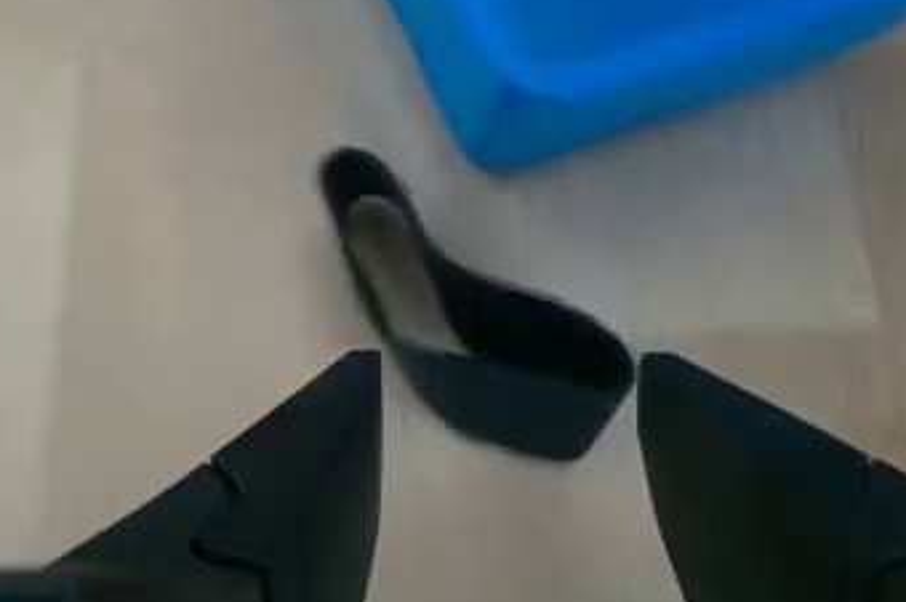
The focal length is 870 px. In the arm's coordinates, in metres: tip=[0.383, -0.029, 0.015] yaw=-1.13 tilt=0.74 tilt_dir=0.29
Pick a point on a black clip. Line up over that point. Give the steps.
Black clip: pixel (472, 320)
Going straight down, the gripper lands at: (489, 420)
Gap right in the image ≈ -0.003 m
Gap up in the image ≈ 0.016 m
Image right, in the arm's axes = (cos(yaw), sin(yaw)) = (cos(-1.13), sin(-1.13)) = (0.427, -0.904)
Image up, in the arm's axes = (-sin(yaw), cos(yaw)) = (0.904, 0.427)
Move = gap right × image right + gap up × image up = -0.003 × (0.427, -0.904) + 0.016 × (0.904, 0.427) = (0.013, 0.010) m
New position = tip + move = (0.383, -0.029) + (0.013, 0.010) = (0.396, -0.019) m
Length of the move = √(0.013² + 0.010²) = 0.016 m
Already lined up (within 0.02 m)? 0.016 < 0.02, so yes
